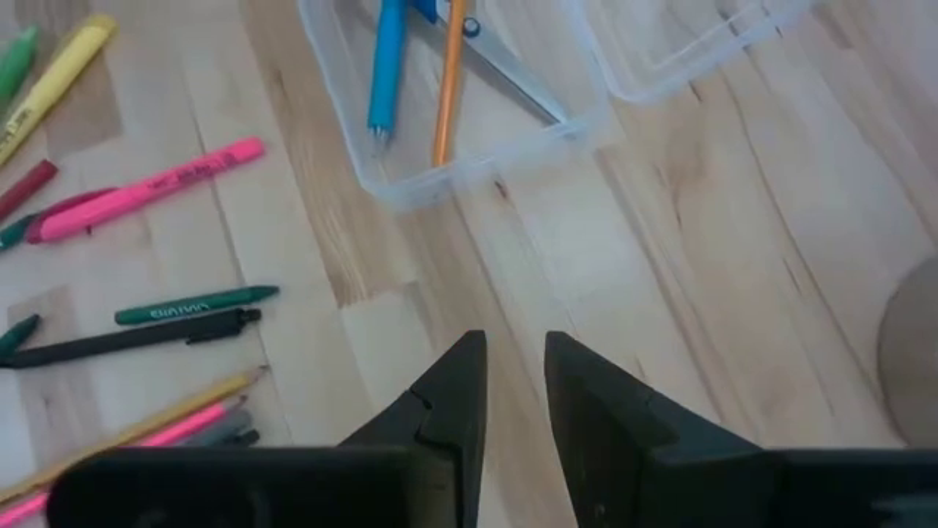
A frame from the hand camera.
In this image, the pink marker seen at (128, 198) sits on the gripper's left.
Distance from the claw tips to the orange pencil seen at (450, 85) is estimated at 19.3 cm.
The axial distance from the jaws to the pink marker seen at (128, 198) is 16.2 cm.
To center the blue pen seen at (392, 24) on the tool axis, the gripper moves 5.5 cm to the left and 9.0 cm up.
